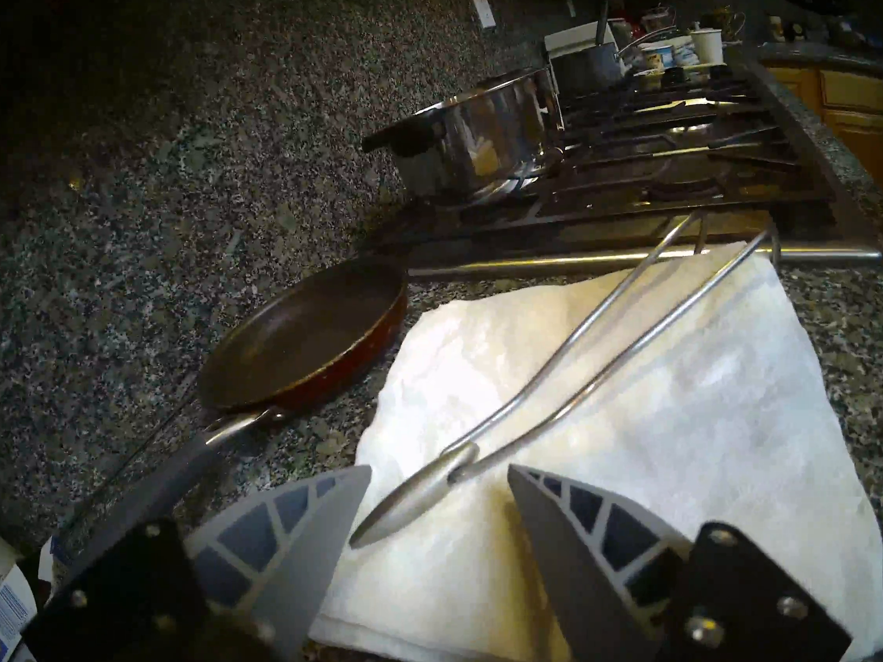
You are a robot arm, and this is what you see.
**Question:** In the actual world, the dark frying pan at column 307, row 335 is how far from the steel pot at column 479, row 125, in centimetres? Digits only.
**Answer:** 25.7

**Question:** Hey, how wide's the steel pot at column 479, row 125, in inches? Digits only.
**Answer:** 4.0

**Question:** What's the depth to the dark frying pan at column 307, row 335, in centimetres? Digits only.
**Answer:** 36.5

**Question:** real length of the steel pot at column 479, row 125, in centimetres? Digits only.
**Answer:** 17.9

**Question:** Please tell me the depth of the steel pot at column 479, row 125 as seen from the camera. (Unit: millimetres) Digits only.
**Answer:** 334

